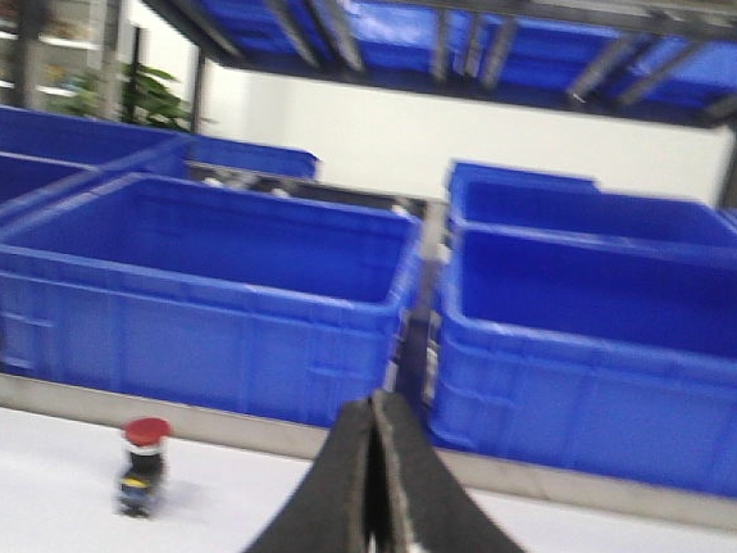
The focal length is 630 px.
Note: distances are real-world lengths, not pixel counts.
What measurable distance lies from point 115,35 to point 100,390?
124.0 cm

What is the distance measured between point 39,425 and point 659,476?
606 millimetres

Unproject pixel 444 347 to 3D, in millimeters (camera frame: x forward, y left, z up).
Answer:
(597, -72, -67)

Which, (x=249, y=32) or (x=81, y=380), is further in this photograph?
(x=249, y=32)

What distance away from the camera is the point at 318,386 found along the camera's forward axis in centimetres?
61.7

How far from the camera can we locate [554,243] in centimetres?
79.4

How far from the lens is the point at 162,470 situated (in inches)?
20.92

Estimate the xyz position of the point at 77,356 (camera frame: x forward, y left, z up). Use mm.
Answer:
(647, 297, -81)

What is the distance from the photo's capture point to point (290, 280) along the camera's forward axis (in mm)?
885

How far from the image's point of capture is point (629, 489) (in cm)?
59.8

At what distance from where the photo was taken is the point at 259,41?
6.853 ft

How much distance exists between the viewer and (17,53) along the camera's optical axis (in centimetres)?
131.6

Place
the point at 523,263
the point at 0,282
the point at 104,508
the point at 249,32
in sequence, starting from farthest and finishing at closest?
the point at 249,32, the point at 523,263, the point at 0,282, the point at 104,508

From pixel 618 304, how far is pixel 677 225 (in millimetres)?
339

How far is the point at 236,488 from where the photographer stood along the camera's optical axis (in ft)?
1.884

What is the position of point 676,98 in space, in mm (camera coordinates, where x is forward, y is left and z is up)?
(2003, -975, 565)

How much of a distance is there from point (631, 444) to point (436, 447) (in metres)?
0.181

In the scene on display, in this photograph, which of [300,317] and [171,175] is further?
[171,175]

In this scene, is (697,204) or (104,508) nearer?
(104,508)

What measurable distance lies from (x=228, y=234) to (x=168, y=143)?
0.993ft

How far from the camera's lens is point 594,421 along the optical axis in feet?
1.916

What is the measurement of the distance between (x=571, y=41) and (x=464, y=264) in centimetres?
107.7

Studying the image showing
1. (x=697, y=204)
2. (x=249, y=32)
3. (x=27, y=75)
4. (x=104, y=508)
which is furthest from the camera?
(x=249, y=32)
